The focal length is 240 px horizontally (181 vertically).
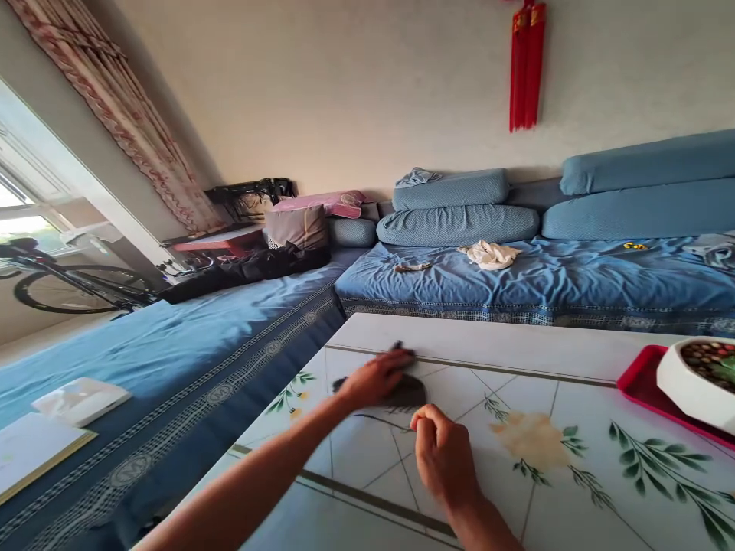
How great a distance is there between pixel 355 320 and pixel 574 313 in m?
0.748

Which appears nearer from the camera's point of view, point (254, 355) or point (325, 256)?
point (254, 355)

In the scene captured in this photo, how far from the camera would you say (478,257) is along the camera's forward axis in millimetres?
1020

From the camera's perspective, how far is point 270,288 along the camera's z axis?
124.9 cm

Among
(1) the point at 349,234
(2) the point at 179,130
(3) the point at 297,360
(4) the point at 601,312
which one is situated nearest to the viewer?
(4) the point at 601,312

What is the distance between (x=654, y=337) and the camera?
1.345 ft

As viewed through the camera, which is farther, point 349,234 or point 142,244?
point 142,244

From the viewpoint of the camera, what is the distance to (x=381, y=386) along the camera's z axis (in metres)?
0.445

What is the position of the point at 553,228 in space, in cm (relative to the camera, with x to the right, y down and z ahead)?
(92.2, -30.8, 105.9)

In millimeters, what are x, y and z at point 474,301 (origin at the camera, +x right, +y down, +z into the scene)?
(409, 133, 863)

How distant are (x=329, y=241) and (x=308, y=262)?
266mm

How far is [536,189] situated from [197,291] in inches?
75.31

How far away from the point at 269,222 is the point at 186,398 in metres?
1.387

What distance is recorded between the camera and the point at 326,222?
153.5 centimetres

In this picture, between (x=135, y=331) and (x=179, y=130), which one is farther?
(x=179, y=130)

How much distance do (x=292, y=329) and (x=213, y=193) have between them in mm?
2133

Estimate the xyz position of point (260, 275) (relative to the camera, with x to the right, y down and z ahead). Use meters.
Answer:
(-0.554, -0.002, 1.359)

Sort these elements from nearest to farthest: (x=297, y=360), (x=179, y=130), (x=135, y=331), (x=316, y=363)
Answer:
(x=316, y=363) → (x=297, y=360) → (x=135, y=331) → (x=179, y=130)

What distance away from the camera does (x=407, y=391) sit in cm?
44.0

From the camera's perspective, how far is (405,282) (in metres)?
0.992

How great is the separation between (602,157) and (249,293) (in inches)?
71.24

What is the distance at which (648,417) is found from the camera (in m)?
0.296

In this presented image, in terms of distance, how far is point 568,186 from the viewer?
0.981 m
